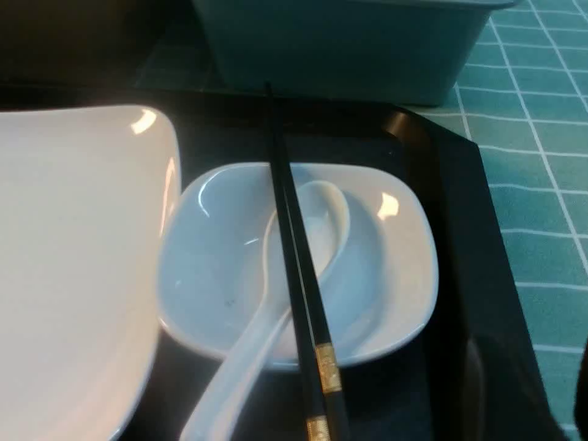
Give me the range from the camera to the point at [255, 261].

Close to 27.5 centimeters.

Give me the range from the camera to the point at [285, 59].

Close to 38.6 centimeters.

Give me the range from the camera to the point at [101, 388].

Close to 23.1 centimeters.

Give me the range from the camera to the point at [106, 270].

Close to 27.9 centimeters.

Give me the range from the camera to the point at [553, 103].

Close to 42.8 centimeters.

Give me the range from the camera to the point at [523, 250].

Close to 30.9 centimeters.

